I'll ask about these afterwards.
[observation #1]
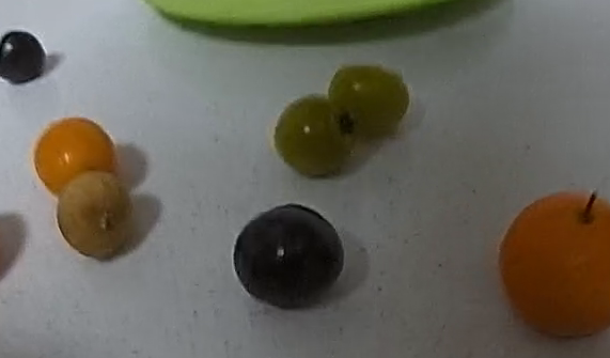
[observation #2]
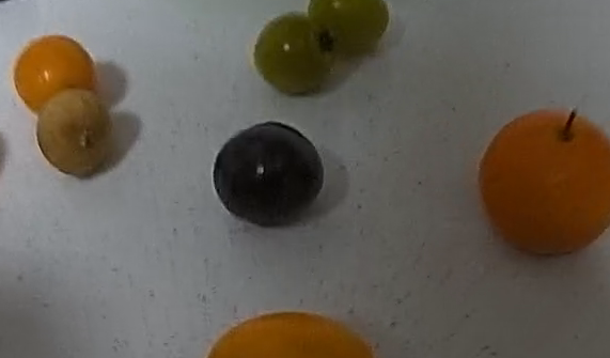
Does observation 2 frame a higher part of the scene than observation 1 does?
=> no
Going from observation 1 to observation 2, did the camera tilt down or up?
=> down
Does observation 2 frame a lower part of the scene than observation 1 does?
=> yes
